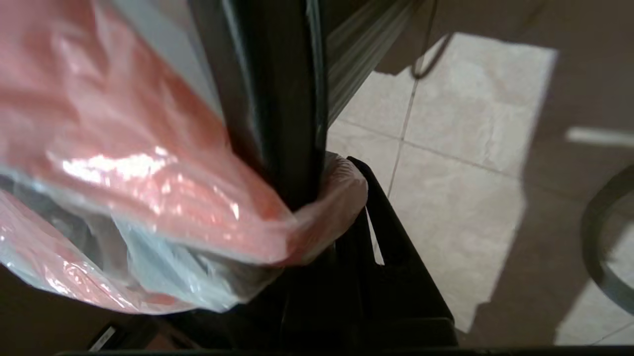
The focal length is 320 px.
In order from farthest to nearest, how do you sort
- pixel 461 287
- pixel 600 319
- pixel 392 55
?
pixel 461 287 > pixel 600 319 > pixel 392 55

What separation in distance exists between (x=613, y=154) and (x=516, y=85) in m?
0.100

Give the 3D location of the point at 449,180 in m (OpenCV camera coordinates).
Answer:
(0.151, 0.003, 0.370)

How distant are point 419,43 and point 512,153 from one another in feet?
0.464

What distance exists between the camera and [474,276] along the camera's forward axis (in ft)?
1.467

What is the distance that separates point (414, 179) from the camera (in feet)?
1.289

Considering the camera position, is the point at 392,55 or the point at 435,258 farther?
the point at 435,258

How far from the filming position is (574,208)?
0.316m

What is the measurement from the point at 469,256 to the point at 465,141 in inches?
7.19

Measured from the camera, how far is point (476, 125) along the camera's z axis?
12.34 inches

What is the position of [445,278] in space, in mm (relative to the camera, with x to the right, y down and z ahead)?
(191, 152, 482)

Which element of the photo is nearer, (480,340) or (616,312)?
(616,312)

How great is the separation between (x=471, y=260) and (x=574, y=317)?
5.40 inches

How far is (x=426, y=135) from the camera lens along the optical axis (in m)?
0.348

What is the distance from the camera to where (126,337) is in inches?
18.88

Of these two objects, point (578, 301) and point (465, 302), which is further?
point (465, 302)

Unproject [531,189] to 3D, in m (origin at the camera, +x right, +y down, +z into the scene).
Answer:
(0.219, 0.012, 0.327)

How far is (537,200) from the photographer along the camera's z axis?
330 millimetres

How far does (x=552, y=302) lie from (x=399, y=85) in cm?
34.4

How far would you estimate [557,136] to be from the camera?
0.928ft

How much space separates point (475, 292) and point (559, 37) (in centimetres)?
36.2

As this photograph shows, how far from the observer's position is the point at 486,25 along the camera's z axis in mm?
258

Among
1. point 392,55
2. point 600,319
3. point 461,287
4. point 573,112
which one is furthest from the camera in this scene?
point 461,287
